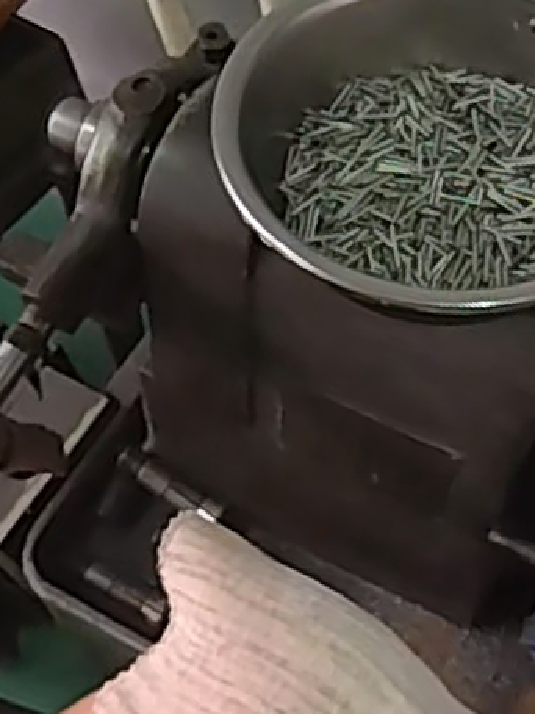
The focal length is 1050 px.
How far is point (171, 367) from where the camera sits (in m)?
0.59

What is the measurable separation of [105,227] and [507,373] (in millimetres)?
203

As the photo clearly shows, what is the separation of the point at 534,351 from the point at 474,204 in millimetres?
68

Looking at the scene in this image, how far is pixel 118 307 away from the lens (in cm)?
55.4

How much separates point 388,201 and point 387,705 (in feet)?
0.66

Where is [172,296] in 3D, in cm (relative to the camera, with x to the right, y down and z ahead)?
(-4.7, -3.1, 54.0)

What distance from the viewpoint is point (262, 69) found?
0.43 meters

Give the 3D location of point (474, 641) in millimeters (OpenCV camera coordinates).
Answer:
(125, 169, 640)

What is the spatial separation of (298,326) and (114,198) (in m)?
0.11

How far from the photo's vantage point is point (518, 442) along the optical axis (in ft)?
1.60

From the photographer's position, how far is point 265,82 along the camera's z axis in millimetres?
431

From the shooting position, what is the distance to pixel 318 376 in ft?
1.72

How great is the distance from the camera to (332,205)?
44.1 centimetres

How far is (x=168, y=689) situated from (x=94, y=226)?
226 mm

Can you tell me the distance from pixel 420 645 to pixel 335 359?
22.7cm

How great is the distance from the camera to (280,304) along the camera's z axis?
498mm

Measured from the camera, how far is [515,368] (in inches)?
17.70

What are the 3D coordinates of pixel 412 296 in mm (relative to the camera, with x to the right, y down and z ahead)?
(51, -21, 365)
